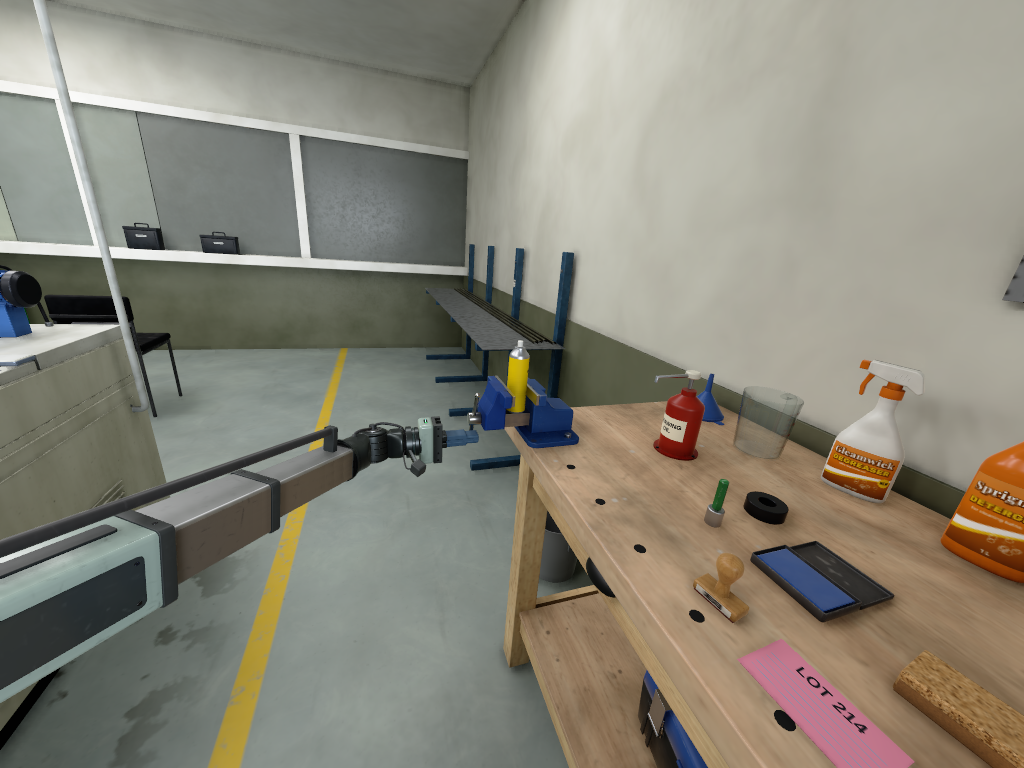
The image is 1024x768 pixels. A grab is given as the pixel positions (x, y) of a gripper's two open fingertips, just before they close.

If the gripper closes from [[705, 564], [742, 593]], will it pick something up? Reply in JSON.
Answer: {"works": true}

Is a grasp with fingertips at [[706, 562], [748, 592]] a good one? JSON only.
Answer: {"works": true}

